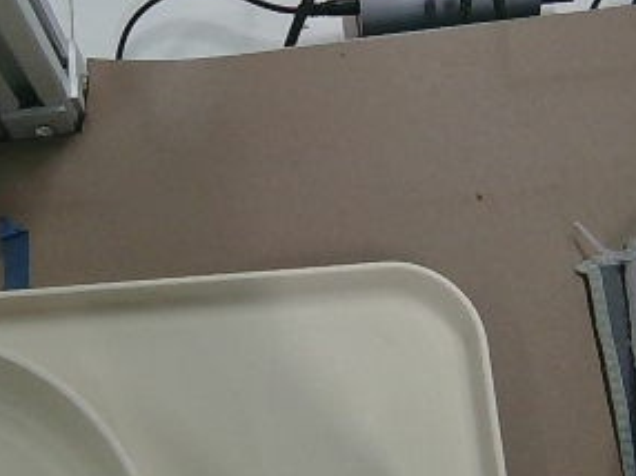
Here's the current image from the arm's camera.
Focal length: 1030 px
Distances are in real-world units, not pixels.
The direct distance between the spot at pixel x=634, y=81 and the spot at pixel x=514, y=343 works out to 12 centimetres.
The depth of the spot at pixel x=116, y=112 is 43 centimetres.
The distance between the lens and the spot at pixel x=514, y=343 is 39 centimetres.
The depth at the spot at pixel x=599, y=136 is 42 centimetres.
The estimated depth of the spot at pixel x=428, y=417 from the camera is 38 centimetres.
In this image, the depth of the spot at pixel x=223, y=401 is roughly 39 centimetres.
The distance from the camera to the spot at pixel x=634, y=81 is 43 centimetres.
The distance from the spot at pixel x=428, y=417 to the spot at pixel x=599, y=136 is 14 centimetres.
